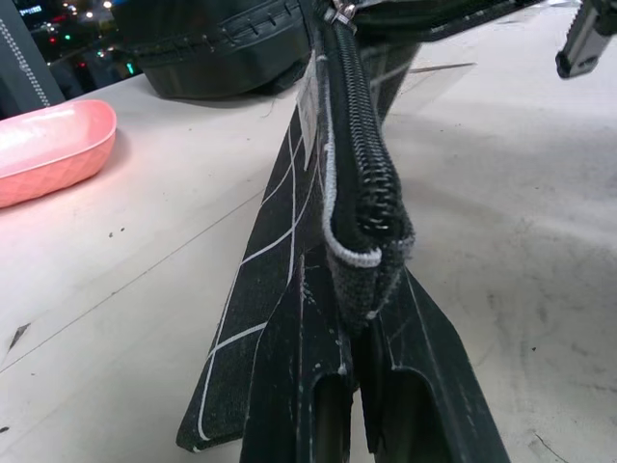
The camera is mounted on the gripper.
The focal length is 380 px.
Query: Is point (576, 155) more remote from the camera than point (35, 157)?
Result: No
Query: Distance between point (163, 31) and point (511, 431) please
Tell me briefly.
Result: Roughly 426 millimetres.
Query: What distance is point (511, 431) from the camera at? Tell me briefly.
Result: Looks like 115 millimetres.
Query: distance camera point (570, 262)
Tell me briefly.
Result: The depth is 163 millimetres.
